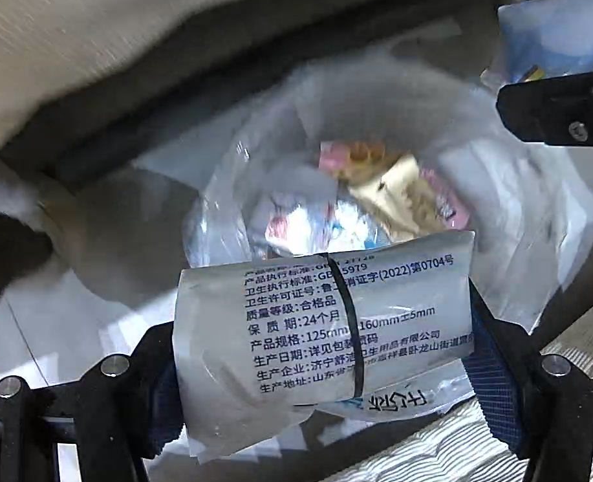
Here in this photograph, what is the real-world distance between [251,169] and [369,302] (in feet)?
0.716

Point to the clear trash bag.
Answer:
[496,170]

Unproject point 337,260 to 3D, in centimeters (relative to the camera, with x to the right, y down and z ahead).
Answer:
(0.9, 0.5, 9.4)

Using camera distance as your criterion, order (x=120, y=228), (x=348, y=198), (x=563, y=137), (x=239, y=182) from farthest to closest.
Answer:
(x=120, y=228) > (x=348, y=198) > (x=239, y=182) > (x=563, y=137)

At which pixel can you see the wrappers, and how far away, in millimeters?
[387, 189], 341 millimeters

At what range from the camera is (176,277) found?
41.2 centimetres

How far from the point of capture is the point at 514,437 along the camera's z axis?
2.61 inches

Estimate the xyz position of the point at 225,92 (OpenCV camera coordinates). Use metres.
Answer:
(-0.060, -0.118, 0.305)

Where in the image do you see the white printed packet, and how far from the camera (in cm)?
(322, 325), 8.5 cm

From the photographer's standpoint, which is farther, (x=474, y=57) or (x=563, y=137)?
(x=474, y=57)

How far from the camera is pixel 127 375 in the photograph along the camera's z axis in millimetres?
77

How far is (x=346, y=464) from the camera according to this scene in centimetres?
42.3

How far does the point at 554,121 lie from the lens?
0.073 meters

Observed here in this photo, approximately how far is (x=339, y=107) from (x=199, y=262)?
14.5 cm

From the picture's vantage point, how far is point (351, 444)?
422 millimetres

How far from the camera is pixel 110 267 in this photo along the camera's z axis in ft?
1.371

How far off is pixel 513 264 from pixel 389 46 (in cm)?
25.7

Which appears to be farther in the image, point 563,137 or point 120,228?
point 120,228

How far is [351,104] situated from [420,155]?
4.07 inches

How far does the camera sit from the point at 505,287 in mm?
265
